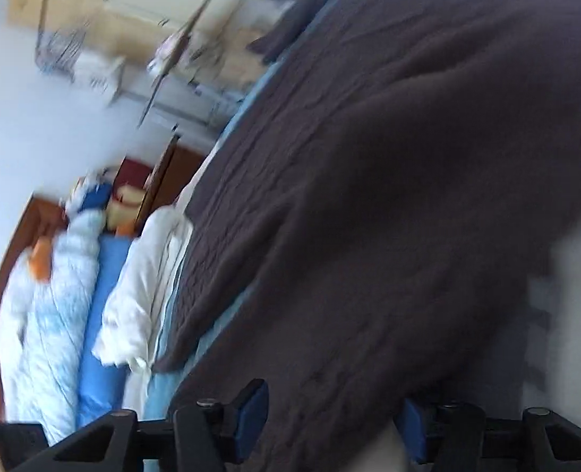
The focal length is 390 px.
[INFO] 3D distance between the point at x=276, y=17 and the point at x=114, y=19: 0.93 m.
[INFO] the point at x=276, y=17 depth (from camera): 1.86 m.
[INFO] viewer distance to the point at x=114, y=19: 1.88 m.
[INFO] lens-to-point at x=52, y=75 distance: 1.85 m.
[INFO] distance from camera to the point at x=202, y=29: 1.97 m.
